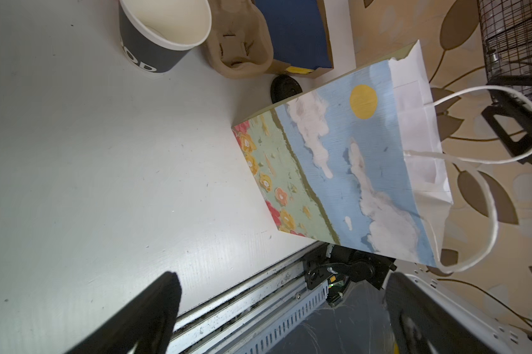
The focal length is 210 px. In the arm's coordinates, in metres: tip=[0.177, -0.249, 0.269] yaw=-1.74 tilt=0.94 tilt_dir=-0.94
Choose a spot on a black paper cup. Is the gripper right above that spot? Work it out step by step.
Black paper cup: at (163, 8)
Where the gripper would land: (144, 230)
Error right in the picture ≈ -0.023 m (measured parallel to the ground, though from here the point appears right of the landing spot)
Error up in the picture ≈ 0.219 m
Picture right, in the arm's axes = (cos(yaw), sin(yaw)) = (cos(-1.74), sin(-1.74)) = (-0.168, -0.986)
Picture up, in the arm's axes = (-sin(yaw), cos(yaw)) = (0.986, -0.168)
Move = error right * picture right + error up * picture up = -0.023 * (-0.168, -0.986) + 0.219 * (0.986, -0.168) = (0.220, -0.014) m
Goal = tip + move = (0.177, -0.249) + (0.220, -0.014) = (0.397, -0.263) m
Distance to move = sqrt(0.220^2 + (-0.014)^2) = 0.220 m
Lined up (within 0.02 m)? 0.220 >= 0.02, so no
